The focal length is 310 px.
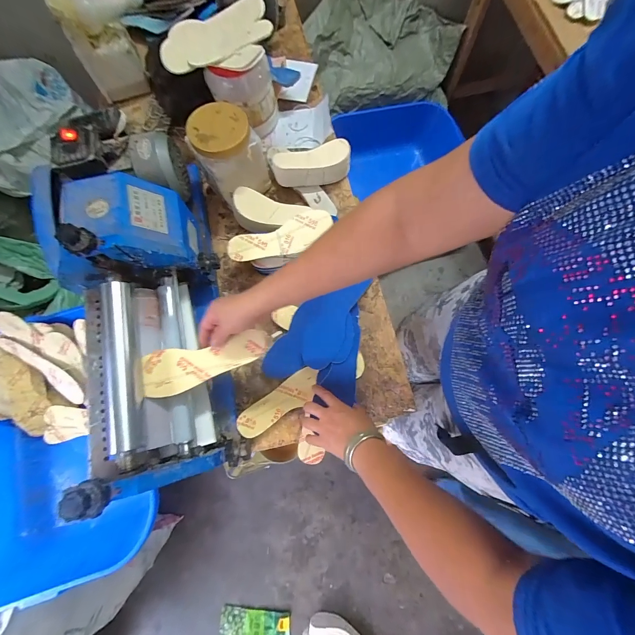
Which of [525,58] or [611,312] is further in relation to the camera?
[525,58]

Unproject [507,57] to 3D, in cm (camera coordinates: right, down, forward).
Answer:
(79.5, -108.5, 129.1)

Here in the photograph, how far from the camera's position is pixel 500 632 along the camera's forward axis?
229 mm

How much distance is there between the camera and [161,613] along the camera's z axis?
1.15 meters

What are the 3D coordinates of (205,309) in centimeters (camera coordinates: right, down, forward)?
(-23.6, -1.7, 64.7)

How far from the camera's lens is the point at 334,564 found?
117.5 cm

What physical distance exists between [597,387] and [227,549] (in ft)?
4.74

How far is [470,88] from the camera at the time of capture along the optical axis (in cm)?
139.7

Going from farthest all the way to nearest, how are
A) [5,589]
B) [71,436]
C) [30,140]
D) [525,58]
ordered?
1. [525,58]
2. [30,140]
3. [71,436]
4. [5,589]

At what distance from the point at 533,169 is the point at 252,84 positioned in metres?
0.70

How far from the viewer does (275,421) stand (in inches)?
23.67

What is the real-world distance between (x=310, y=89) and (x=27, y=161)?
103.4cm

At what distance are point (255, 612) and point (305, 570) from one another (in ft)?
0.76

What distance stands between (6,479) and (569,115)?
50.16 inches

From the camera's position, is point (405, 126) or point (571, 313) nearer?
point (571, 313)

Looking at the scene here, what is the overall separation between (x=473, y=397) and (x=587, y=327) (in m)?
0.16

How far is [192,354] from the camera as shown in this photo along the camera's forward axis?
506 millimetres

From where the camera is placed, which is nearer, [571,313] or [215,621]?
[571,313]

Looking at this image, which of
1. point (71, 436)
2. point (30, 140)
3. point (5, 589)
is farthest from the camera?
point (30, 140)

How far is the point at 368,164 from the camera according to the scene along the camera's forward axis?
1.46m

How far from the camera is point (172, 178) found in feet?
2.04

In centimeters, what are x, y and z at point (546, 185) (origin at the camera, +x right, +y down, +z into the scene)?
(15.7, -9.0, 21.2)

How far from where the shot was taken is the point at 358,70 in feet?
3.85
